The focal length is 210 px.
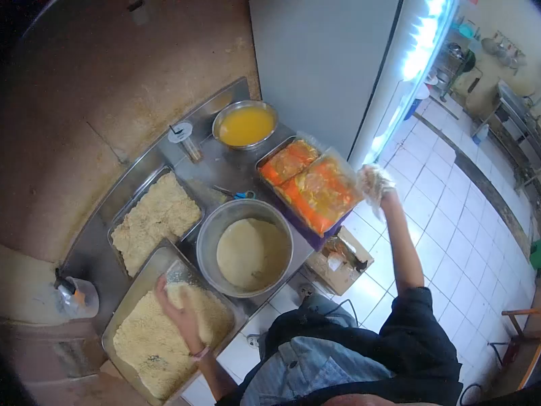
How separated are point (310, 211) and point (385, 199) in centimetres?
20.2

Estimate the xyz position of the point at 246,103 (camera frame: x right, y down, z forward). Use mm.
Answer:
(-89, -351, 674)

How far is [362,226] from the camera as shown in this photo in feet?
4.45

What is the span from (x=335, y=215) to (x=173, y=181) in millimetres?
529

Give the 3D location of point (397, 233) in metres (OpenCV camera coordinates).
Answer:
(0.269, 0.065, 0.382)

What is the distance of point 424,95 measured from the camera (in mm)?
1404

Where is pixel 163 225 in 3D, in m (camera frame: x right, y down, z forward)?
(-0.350, 0.069, 0.612)

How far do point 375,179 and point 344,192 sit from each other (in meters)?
0.11

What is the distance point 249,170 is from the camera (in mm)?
758

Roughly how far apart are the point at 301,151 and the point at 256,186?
7.25 inches

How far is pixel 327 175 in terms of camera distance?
0.57 meters

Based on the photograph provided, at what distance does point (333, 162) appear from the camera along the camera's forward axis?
0.58 meters

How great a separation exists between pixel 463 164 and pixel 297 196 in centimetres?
227.9

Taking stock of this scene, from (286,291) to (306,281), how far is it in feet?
0.48

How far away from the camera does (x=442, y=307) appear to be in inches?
41.84

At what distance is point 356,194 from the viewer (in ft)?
1.77

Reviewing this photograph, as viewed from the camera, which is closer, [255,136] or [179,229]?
[179,229]

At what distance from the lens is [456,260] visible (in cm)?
116.9

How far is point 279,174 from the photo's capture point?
0.64 metres
